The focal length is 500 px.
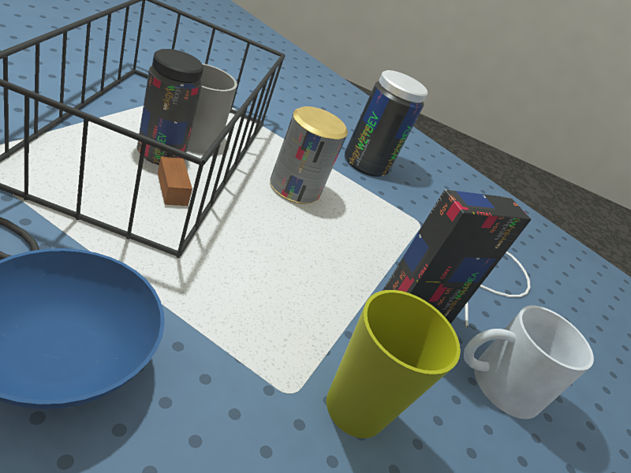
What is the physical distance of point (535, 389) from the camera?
1.598 feet

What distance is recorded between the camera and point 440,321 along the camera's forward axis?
1.353 ft

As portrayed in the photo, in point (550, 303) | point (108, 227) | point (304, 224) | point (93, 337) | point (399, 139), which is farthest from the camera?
point (399, 139)

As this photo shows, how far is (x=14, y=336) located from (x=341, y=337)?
0.290m

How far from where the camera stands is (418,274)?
505 millimetres

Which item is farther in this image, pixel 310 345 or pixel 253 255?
pixel 253 255

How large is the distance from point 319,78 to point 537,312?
0.722 metres

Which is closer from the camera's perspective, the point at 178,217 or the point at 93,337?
the point at 93,337

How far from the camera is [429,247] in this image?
49.2 centimetres

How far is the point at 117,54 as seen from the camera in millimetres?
824

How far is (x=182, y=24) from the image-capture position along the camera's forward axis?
3.383ft

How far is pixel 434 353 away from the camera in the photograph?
41.3 cm

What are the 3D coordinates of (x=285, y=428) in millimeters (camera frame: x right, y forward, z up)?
(-24, 413, -158)

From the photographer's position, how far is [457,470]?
44.0cm

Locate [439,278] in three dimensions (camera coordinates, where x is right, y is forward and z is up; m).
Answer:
(0.128, 0.514, -0.043)

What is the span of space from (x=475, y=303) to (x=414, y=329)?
0.244 metres

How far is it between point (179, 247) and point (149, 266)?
3.5cm
